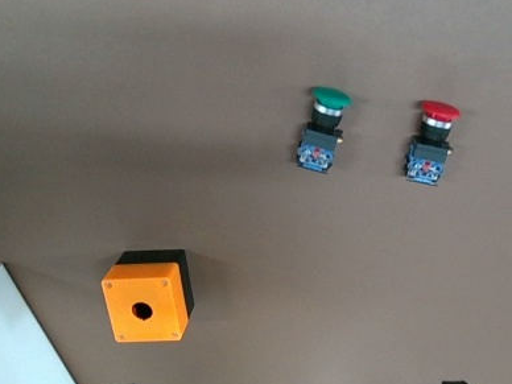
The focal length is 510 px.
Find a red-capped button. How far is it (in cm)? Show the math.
Pixel: (441, 111)
Edge pixels: (421, 105), (458, 118)
Span in pixels = sqrt((458 - 421)**2 + (118 - 105)**2) = 39 px
Real span ~ 3.8 cm
Distance from the camera = focal length * real span / span in pixels = 510 * 3.8 / 39 = 49.7 cm
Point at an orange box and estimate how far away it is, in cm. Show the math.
Pixel: (147, 292)
Edge pixels: (145, 253), (149, 341)
Span in pixels = sqrt((149 - 145)**2 + (341 - 253)**2) = 88 px
Real span ~ 9.6 cm
Distance from the camera = focal length * real span / span in pixels = 510 * 9.6 / 88 = 55.6 cm
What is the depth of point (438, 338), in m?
0.62
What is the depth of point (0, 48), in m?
0.49
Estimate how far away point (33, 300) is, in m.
0.60
